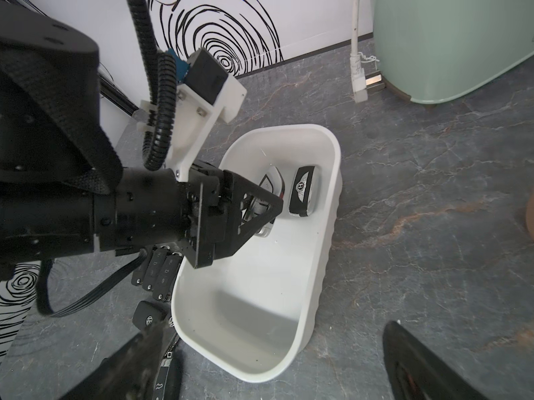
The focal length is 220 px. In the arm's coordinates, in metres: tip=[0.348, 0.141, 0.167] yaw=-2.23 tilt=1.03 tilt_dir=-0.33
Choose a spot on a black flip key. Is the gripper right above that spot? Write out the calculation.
Black flip key: pixel (163, 286)
Spot straight below the gripper: (351, 326)
Gap right in the picture: about -0.263 m
Gap up in the picture: about 0.047 m
Picture right, in the arm's axes = (cos(yaw), sin(yaw)) = (cos(-2.23), sin(-2.23)) = (-0.612, -0.790)
Picture up, in the arm's axes = (-sin(yaw), cos(yaw)) = (0.790, -0.612)
Move = gap right * picture right + gap up * picture up = -0.263 * (-0.612, -0.790) + 0.047 * (0.790, -0.612) = (0.198, 0.179) m
New position = tip + move = (0.348, 0.141) + (0.198, 0.179) = (0.546, 0.320) m
Distance to move = sqrt(0.198^2 + 0.179^2) = 0.267 m
Lined up (within 0.02 m)? 0.267 >= 0.02, so no
